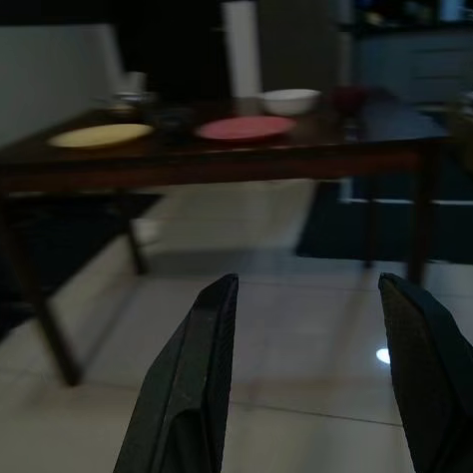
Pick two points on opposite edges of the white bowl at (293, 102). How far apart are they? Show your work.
True size ≈ 13.5 cm
Edge pixels: (262, 102), (316, 102)
Size in pixels = 316 - 262 = 54 px
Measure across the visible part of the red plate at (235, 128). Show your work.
True size ≈ 20.5 cm
Edge pixels: (197, 131), (293, 126)
Size in pixels = sqrt((293 - 197)^2 + (131 - 126)^2) = 96 px
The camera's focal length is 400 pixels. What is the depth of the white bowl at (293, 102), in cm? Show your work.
Distance = focal length * true size / size in pixels = 400 * 13.5 / 54 = 100.0 cm
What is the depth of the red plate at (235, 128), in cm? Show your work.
Distance = focal length * true size / size in pixels = 400 * 20.5 / 96 = 85.4 cm
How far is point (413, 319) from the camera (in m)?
0.09
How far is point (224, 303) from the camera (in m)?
0.09
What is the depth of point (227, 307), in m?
0.09
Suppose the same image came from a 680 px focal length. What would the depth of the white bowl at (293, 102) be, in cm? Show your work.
Distance = focal length * true size / size in pixels = 680 * 13.5 / 54 = 170.0 cm
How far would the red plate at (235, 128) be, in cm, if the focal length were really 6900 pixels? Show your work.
Distance = focal length * true size / size in pixels = 6900 * 20.5 / 96 = 1473.4 cm
